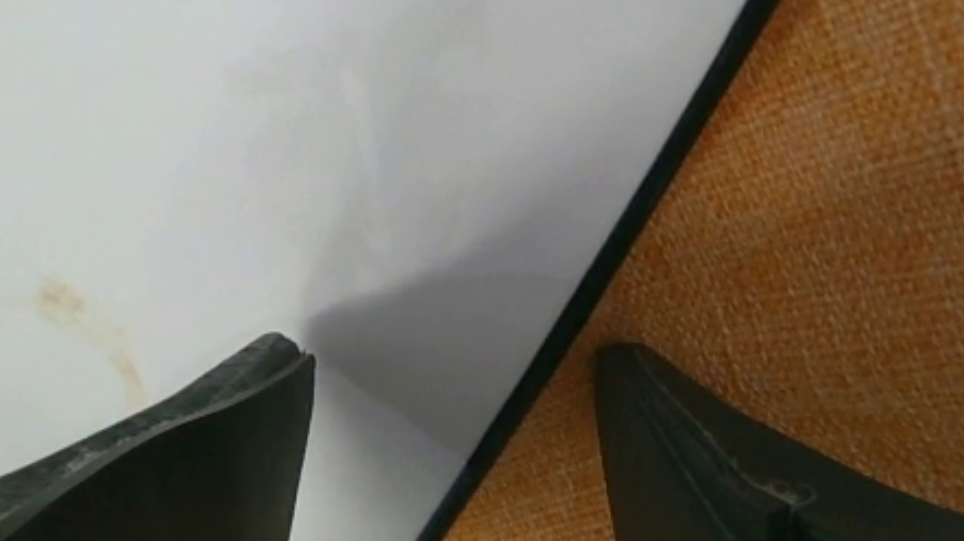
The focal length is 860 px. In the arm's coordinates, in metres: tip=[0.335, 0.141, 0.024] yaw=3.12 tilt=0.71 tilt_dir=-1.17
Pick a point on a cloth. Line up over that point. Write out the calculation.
Cloth: pixel (904, 258)
Spot straight below the gripper: (449, 367)
Error right in the picture: about 0.070 m
Error up in the picture: about 0.025 m
Picture right, in the arm's axes = (cos(yaw), sin(yaw)) = (cos(3.12), sin(3.12)) = (-1.000, 0.022)
Picture up, in the arm's axes = (-sin(yaw), cos(yaw)) = (-0.022, -1.000)
Move = error right * picture right + error up * picture up = 0.070 * (-1.000, 0.022) + 0.025 * (-0.022, -1.000) = (-0.071, -0.023) m
Goal = tip + move = (0.335, 0.141) + (-0.071, -0.023) = (0.264, 0.118) m
Distance to move = sqrt((-0.071)^2 + (-0.023)^2) = 0.075 m
Lined up before the move (within 0.02 m)? 0.075 >= 0.02, so no
